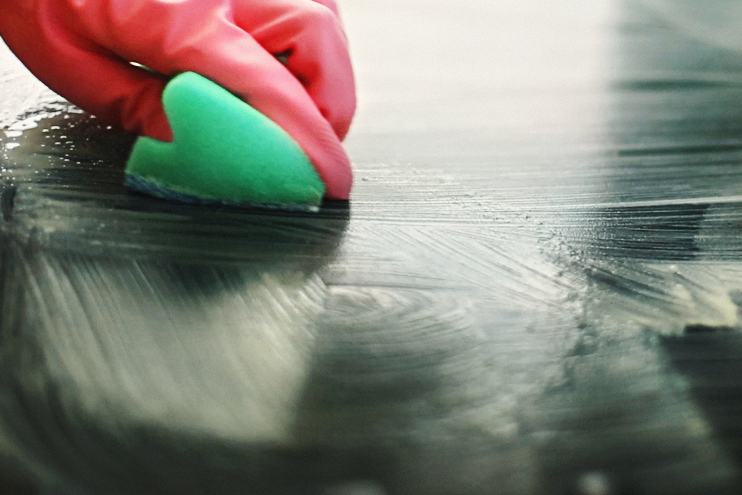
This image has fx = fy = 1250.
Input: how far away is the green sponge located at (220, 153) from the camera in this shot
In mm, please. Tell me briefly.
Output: The green sponge located at (220, 153) appears at a camera distance of 521 mm.
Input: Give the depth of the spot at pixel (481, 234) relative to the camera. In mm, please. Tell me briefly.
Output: Looking through the camera, the spot at pixel (481, 234) is about 554 mm away.
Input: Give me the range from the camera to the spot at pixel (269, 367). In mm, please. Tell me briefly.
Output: The spot at pixel (269, 367) sits 472 mm from the camera.
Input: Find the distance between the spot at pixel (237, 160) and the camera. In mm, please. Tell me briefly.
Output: The distance from the camera to the spot at pixel (237, 160) is 523 mm.
